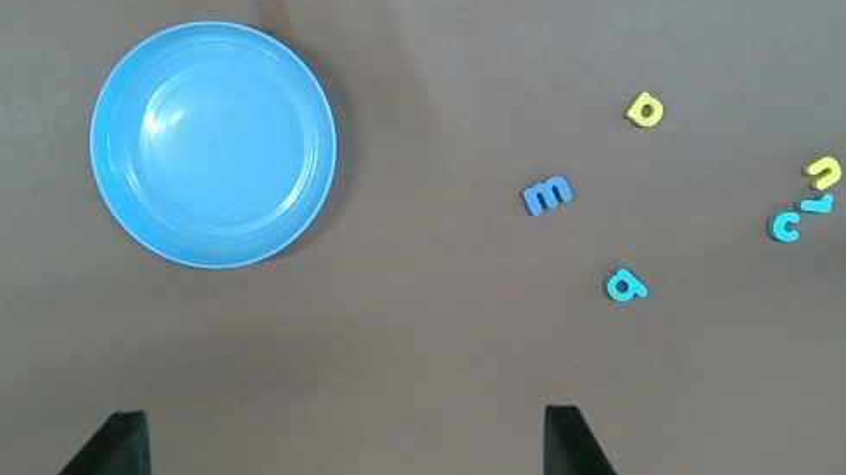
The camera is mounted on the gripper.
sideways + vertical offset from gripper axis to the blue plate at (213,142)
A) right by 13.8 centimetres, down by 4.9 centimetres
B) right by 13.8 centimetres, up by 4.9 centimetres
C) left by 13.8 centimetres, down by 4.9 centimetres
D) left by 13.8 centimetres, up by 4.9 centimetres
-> D
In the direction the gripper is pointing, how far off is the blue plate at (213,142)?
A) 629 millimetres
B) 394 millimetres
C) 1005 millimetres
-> B
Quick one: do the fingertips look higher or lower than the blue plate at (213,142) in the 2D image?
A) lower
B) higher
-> A
